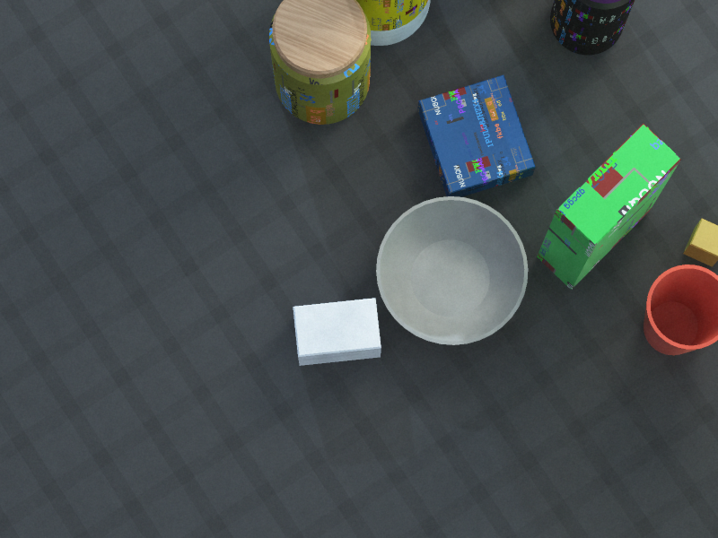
[request] Can you estimate how far pixel <413, 58> is from the cup at <682, 310>? Roughly is fine.
[reply] approx 0.3m
[request] Estimate how far the jar at <320, 58> lies from the bowl at <451, 270> in the physical scene. Roughly is fine.
[reply] About 0.2m.
[request] Say the depth of the jar at <320, 58>. Roughly is fine.
[reply] Somewhere near 1.6m.
